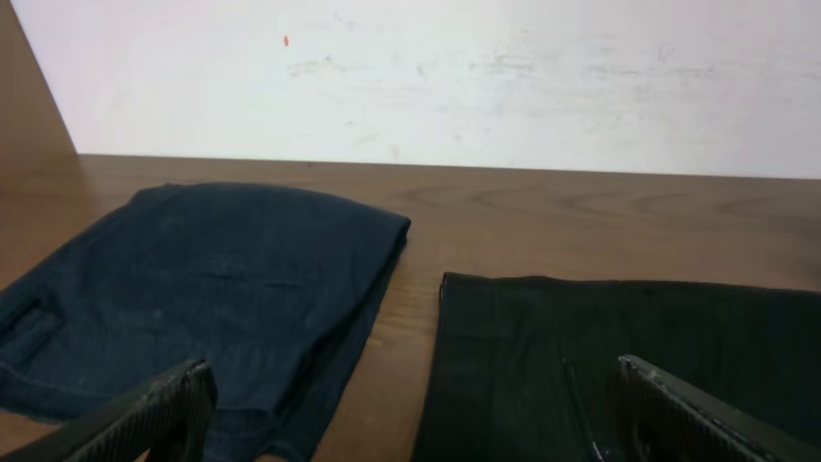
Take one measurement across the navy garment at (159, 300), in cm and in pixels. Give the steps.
Physical size ≈ 25.0 cm
Endpoints: (33, 268), (362, 352)
Apparent size = √((362 - 33)² + (352 - 268)²) = 340 px
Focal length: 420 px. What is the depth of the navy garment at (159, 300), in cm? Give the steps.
Depth = focal length × physical size / apparent size = 420 × 25.0 / 340 = 30.9 cm
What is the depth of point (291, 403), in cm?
25.8
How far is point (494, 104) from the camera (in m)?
0.55
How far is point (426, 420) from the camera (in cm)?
25.7
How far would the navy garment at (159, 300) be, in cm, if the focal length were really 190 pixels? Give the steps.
Depth = focal length × physical size / apparent size = 190 × 25.0 / 340 = 14.0 cm
